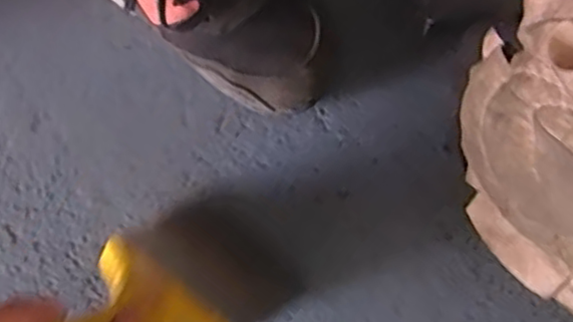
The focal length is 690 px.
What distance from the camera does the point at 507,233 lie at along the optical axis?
1.176ft

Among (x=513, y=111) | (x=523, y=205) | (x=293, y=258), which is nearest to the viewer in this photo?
(x=513, y=111)

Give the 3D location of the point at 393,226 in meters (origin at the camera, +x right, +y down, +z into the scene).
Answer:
(0.075, 0.045, 0.488)

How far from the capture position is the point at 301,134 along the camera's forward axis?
50.7 centimetres

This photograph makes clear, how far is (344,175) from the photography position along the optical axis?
0.500 m

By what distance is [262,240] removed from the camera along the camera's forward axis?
48.6 cm

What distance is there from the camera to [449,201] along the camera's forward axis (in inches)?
19.15

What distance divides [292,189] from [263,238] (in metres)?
0.041

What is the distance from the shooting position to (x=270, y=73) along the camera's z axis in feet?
1.529

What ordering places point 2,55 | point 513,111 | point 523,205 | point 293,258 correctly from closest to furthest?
1. point 513,111
2. point 523,205
3. point 293,258
4. point 2,55

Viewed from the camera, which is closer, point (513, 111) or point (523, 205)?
point (513, 111)

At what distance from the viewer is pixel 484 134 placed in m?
0.322

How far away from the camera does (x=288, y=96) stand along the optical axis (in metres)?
0.471

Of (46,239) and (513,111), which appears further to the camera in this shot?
(46,239)

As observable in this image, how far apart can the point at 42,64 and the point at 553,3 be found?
0.393m

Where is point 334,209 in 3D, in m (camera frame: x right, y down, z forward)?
(0.034, 0.034, 0.495)

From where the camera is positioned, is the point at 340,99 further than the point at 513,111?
Yes

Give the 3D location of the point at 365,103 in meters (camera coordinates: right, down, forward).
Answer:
(0.058, -0.042, 0.507)

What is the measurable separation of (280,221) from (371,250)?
0.067 metres

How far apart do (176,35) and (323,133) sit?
0.418 ft

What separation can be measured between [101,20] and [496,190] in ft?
1.115

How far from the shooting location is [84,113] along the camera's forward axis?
0.520 meters

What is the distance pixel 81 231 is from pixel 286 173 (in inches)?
5.96
